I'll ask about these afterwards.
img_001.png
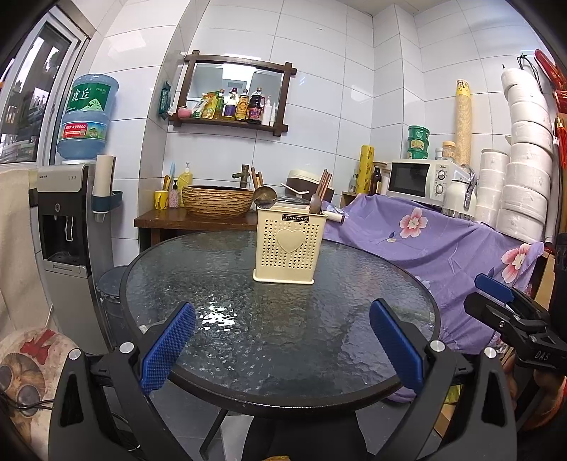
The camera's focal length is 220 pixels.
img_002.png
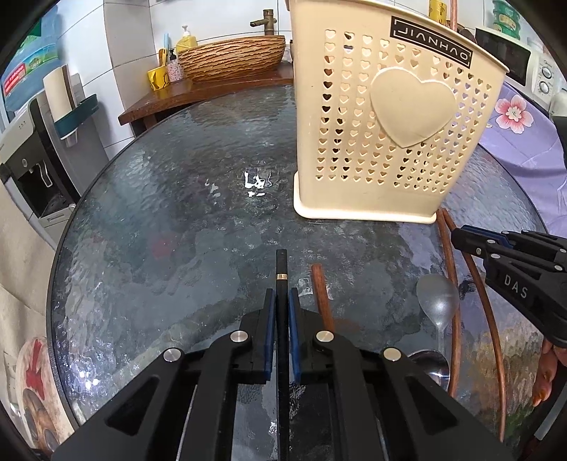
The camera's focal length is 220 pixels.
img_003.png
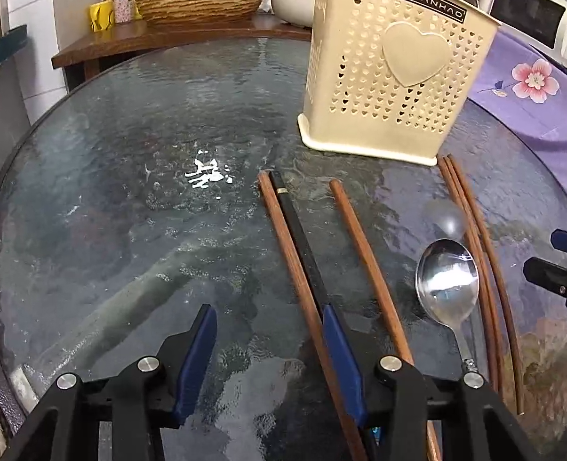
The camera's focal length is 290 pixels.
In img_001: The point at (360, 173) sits 142cm from the camera.
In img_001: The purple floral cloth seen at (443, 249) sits 70cm from the camera.
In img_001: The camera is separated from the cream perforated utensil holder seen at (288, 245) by 44cm.
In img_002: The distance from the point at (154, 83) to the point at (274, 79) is 56cm.
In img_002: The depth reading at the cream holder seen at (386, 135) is 11cm.
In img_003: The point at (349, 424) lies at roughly 10cm from the camera.
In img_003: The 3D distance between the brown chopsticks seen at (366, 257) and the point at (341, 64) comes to 13cm.
